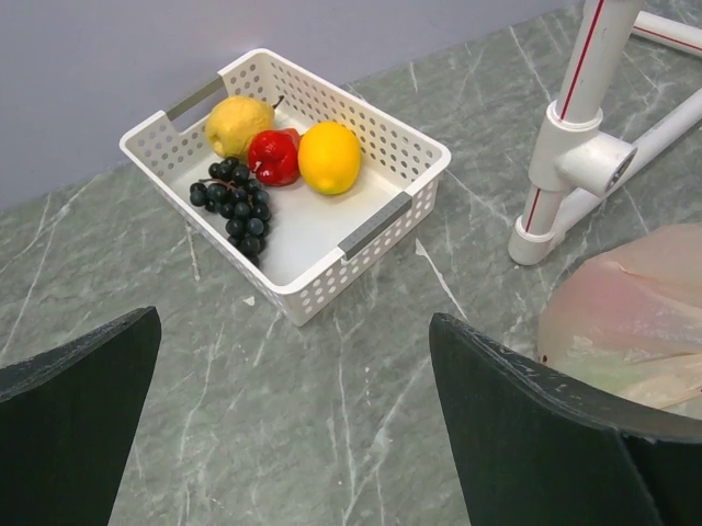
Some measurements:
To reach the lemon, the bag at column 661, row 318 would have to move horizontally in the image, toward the left.
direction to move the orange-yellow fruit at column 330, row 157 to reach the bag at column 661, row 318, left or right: right
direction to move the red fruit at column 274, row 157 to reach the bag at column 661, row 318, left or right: right
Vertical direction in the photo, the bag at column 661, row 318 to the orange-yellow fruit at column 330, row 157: up.
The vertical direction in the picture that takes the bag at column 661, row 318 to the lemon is up.
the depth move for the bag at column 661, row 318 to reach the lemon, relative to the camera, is farther
